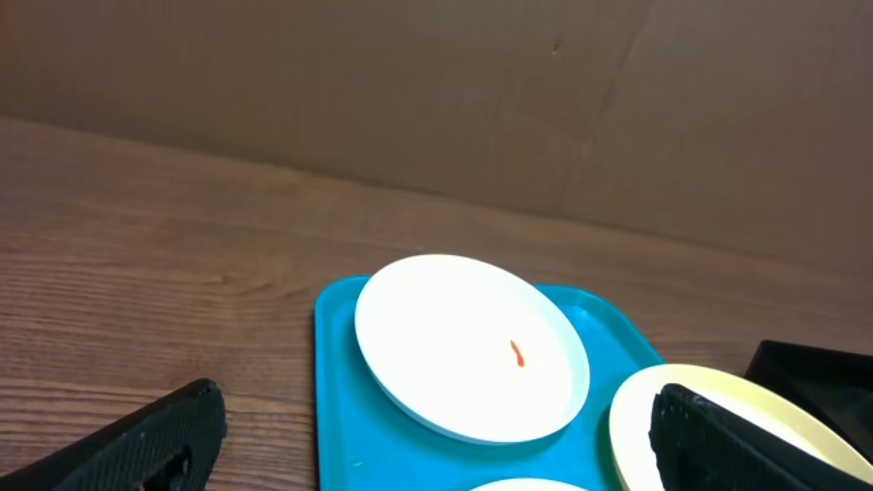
> Determine the axial distance between the fingertips and the white plate located at (446,311).
24.6 cm.
> After a 6 cm push forward along its pointing axis, is the end effector still shy of the tray located at (383,452)?
Yes.
> Which way, and how far, should the hand shift sideways to be centered on the tray located at (383,452)?
Left by 3.2 cm.
> Quick one: in the hand's frame, is the tray located at (383,452) up or down from the tool line, and how far?
Down by 15.7 cm.
> What is the lateral distance, with direction, from the gripper tips to the white plate located at (446,311)?
Right by 0.8 cm.
